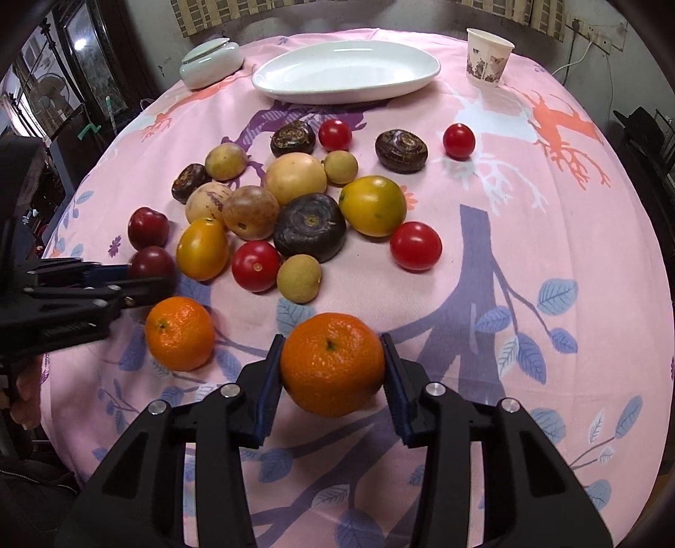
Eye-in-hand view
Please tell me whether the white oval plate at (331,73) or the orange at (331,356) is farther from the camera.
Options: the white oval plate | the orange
the white oval plate
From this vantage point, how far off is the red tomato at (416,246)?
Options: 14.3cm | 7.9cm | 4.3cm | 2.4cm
14.3cm
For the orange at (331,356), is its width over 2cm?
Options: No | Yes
Yes
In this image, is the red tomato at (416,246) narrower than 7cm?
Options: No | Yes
Yes
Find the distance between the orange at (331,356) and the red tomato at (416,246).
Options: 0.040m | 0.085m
0.085m
